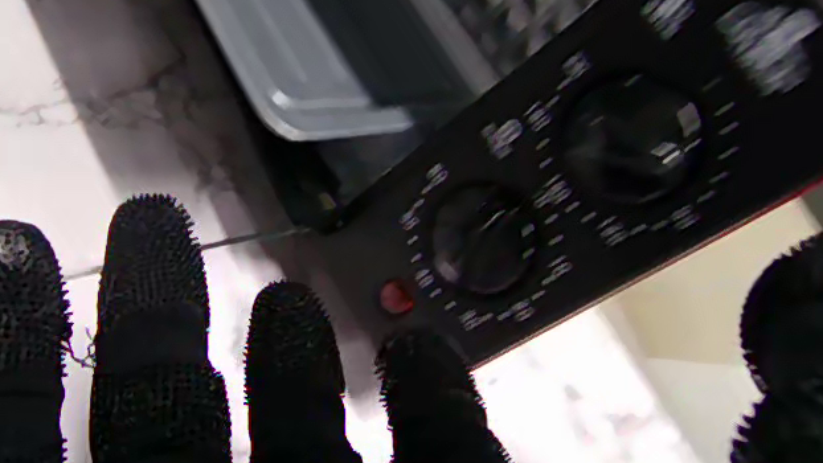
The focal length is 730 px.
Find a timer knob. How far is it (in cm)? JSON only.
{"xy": [482, 226], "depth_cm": 23.5}
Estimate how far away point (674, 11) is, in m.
0.196
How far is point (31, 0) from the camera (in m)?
0.276
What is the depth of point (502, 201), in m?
0.232
